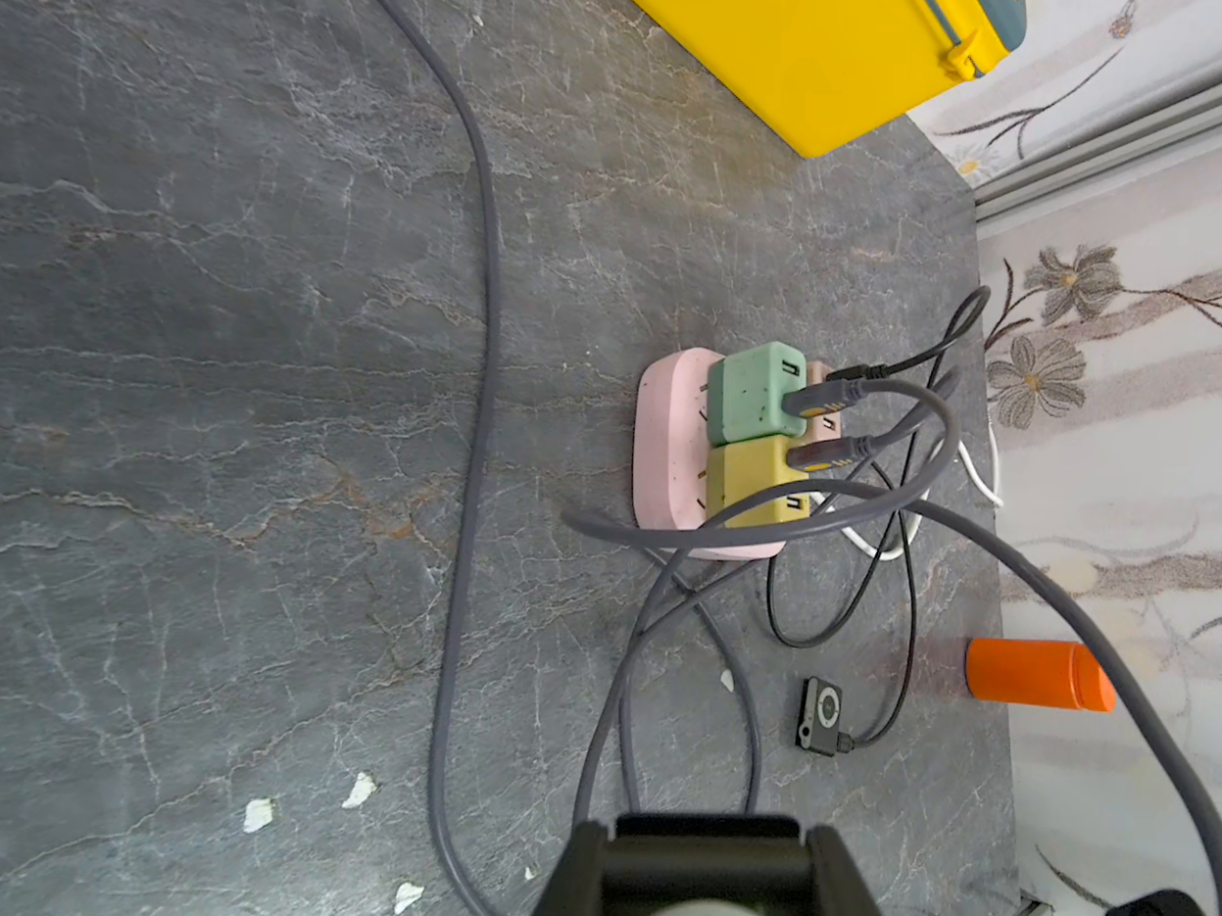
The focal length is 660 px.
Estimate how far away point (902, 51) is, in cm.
38.4
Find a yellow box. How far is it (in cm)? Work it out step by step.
Pixel: (840, 11)
Opposite edges: (667, 31), (1024, 31)
Apparent span = 1024 − 667 = 357 px
True span ≈ 20.5 cm
Depth = focal length × true span / apparent span = 660 × 20.5 / 357 = 37.9 cm
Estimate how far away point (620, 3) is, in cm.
36.3
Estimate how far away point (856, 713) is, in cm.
46.8
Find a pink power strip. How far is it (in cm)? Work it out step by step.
Pixel: (670, 403)
Opposite edges: (635, 434), (708, 441)
Apparent span = √((708 − 635)² + (441 − 434)²) = 73 px
True span ≈ 3.7 cm
Depth = focal length × true span / apparent span = 660 × 3.7 / 73 = 33.5 cm
